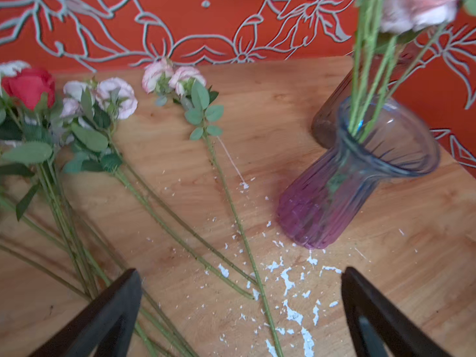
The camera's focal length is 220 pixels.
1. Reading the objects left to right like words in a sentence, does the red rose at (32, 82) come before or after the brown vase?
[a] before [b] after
[a]
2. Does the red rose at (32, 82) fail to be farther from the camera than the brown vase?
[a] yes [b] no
[a]
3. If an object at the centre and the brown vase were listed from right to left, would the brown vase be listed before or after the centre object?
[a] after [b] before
[b]
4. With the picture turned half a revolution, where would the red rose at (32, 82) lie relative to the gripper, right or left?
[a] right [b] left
[a]
